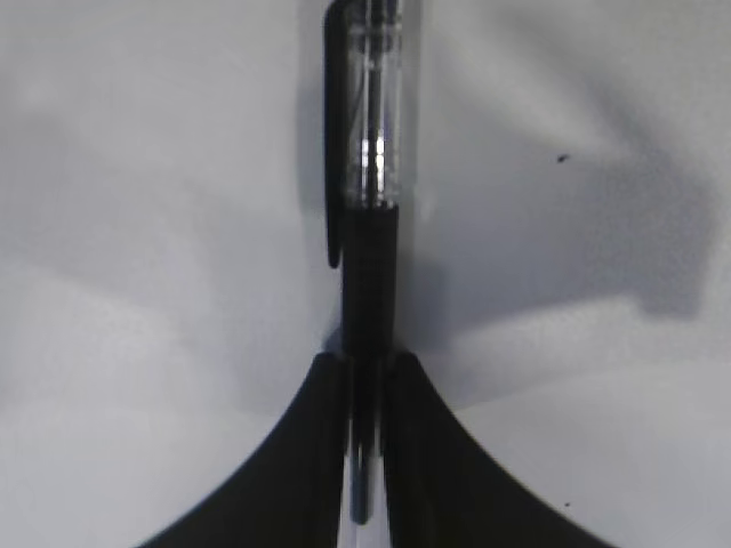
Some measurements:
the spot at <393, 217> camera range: 10.6 centimetres
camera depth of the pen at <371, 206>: 10.5 centimetres
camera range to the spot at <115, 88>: 10.4 centimetres
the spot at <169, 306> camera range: 12.2 centimetres
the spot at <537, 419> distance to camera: 12.4 centimetres
